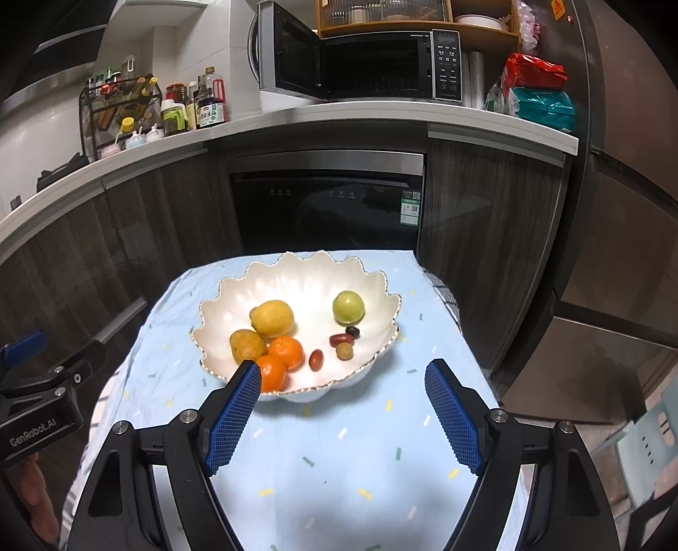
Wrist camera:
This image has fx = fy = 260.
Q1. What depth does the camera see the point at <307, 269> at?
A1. 44.9 cm

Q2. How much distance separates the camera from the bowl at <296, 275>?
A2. 44.7 cm

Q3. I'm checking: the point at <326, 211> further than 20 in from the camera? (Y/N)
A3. Y

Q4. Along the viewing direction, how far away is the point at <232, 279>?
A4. 40.3 cm

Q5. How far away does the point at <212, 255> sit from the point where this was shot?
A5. 79.8 cm

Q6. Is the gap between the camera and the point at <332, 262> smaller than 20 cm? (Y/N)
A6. N

